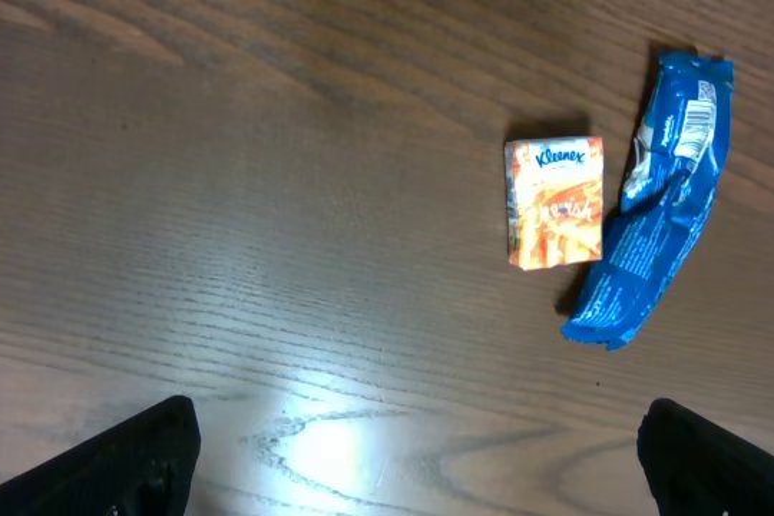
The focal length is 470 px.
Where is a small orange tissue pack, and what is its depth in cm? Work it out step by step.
Position in the image: (553, 166)
Edges: (553, 139), (558, 264)
Apparent span = √((558 − 553)² + (264 − 139)²) = 125 px
Physical span ≈ 7.2 cm
Distance from the camera = focal length × physical span / apparent span = 470 × 7.2 / 125 = 27.1 cm
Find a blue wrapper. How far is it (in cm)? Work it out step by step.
Position in the image: (685, 129)
Edges: (607, 349), (711, 59)
Apparent span = √((711 − 607)² + (349 − 59)²) = 308 px
Physical span ≈ 19.2 cm
Distance from the camera = focal length × physical span / apparent span = 470 × 19.2 / 308 = 29.3 cm
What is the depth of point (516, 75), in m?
0.274
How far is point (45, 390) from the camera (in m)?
0.261
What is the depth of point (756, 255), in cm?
33.8
